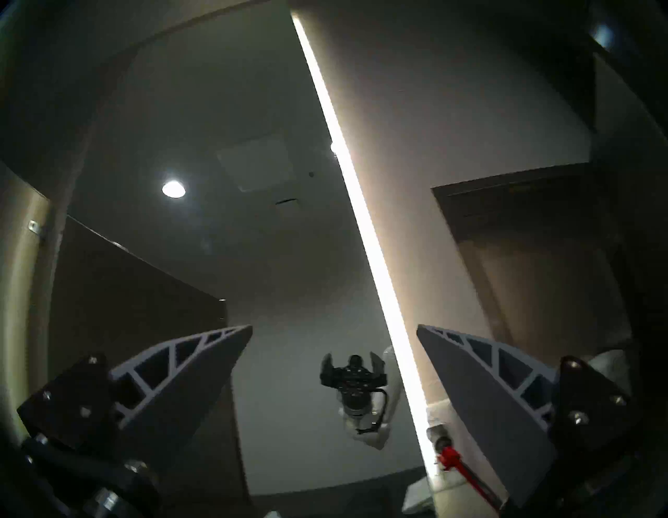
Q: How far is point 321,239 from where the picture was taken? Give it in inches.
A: Close to 94 in.
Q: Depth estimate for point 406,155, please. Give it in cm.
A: That's 49 cm.
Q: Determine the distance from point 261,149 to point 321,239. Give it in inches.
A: Somewhere around 38 in.
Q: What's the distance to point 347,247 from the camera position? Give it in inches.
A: Point 347,247 sits about 92 in away.
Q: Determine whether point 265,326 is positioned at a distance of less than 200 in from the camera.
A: yes
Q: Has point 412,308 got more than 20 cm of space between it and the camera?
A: yes
